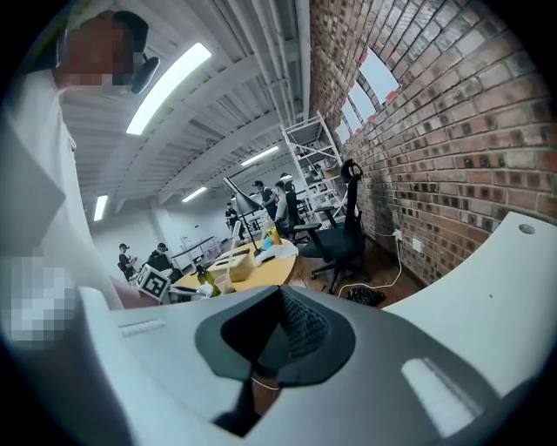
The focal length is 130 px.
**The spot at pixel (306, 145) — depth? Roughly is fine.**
Around 248 centimetres

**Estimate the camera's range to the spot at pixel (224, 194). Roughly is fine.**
Around 468 centimetres

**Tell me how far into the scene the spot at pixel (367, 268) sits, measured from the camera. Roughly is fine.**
Around 120 centimetres

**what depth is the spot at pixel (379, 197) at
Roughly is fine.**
Around 107 centimetres

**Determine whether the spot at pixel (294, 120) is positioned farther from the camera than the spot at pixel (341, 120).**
Yes

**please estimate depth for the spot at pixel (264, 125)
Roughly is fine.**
Around 282 centimetres

